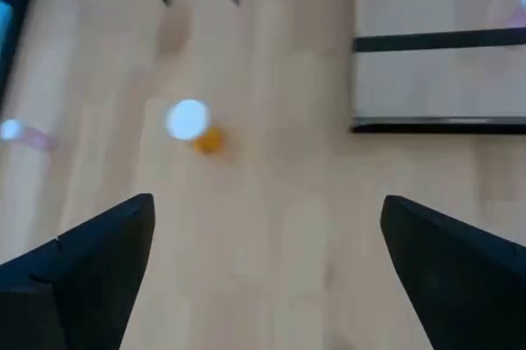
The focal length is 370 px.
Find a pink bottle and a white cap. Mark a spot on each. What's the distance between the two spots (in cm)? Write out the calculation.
Pink bottle: at (15, 132), depth: about 45.4 cm
White cap: at (188, 116), depth: about 39.0 cm
Offset in the image plane: about 22.2 cm
Depth offset = 45.4 - 39.0 = 6.4 cm
Straight-line distance = sqrt(offset in the image plane^2 + depth offset^2) = sqrt(22.2^2 + 6.4^2) = 23.1 cm
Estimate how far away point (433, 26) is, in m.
0.368
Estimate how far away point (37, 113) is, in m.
0.534
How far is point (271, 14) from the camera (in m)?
0.476
